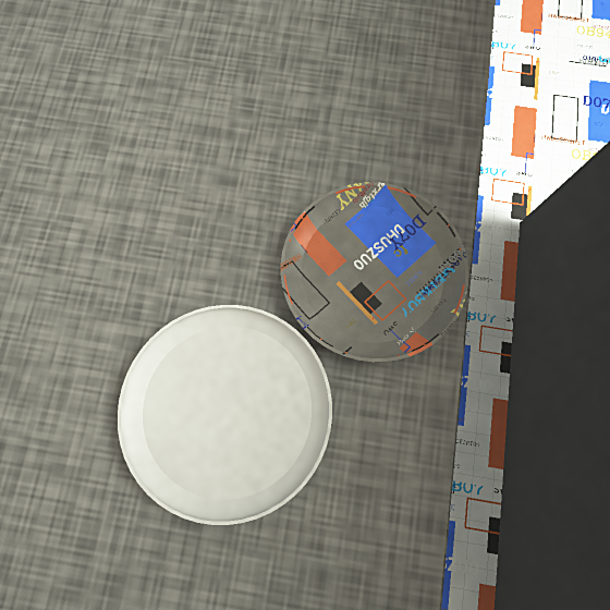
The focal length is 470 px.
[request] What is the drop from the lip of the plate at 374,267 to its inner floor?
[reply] approximately 12 mm
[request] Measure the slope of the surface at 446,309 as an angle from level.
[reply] approximately 36°
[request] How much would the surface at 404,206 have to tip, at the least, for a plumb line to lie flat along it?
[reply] approximately 56°
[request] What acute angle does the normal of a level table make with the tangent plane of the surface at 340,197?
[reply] approximately 51°
